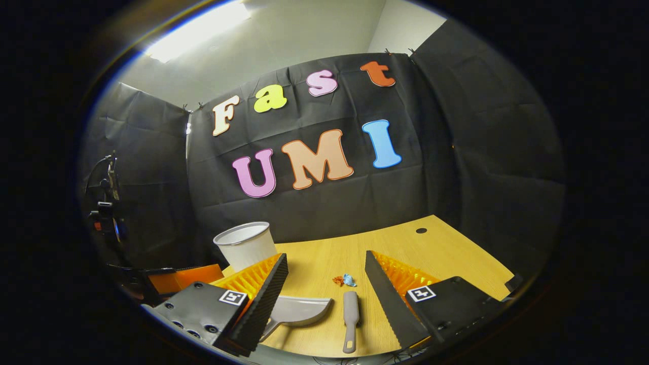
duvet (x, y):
not in the image
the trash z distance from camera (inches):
17.0
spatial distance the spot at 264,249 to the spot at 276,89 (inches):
41.5
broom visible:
yes
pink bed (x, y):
no pink bed visible
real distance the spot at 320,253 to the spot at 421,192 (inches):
23.9
